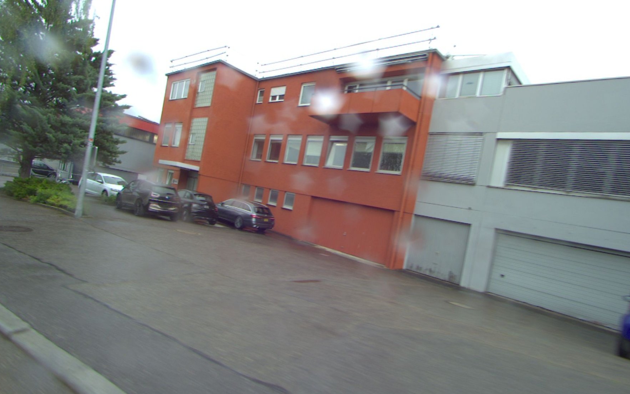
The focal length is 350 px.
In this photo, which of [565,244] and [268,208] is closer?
[565,244]

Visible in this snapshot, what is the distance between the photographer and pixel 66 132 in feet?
46.2

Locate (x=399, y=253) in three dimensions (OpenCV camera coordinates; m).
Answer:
(3.76, 2.42, 15.51)

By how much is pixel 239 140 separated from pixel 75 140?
11025mm

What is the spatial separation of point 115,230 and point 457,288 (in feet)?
40.1

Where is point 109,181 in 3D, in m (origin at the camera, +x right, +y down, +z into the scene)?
(-12.74, -0.91, 22.08)

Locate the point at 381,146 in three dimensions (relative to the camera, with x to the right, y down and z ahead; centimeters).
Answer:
(319, -232, 1692)

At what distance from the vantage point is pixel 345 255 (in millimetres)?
17340

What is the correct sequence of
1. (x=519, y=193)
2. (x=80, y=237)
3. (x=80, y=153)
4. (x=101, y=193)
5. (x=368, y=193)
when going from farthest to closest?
(x=101, y=193) → (x=368, y=193) → (x=80, y=153) → (x=519, y=193) → (x=80, y=237)

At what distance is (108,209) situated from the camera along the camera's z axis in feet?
53.4

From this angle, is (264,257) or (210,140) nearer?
(264,257)

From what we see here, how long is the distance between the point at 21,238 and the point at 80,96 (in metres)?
8.79

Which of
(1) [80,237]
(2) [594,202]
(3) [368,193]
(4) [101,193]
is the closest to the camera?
(1) [80,237]

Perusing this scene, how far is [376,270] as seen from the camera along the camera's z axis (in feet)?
46.7

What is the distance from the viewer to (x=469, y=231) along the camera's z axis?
47.0 feet

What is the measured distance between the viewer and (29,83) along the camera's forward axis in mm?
13763

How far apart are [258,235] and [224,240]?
6024mm

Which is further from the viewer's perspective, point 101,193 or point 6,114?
point 101,193

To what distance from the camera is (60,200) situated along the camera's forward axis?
11680mm

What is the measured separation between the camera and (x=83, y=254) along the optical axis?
6.63 meters

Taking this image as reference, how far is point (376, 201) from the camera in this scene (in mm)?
16632

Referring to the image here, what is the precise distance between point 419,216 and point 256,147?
43.0 ft

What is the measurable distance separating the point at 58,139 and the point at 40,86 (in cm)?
207
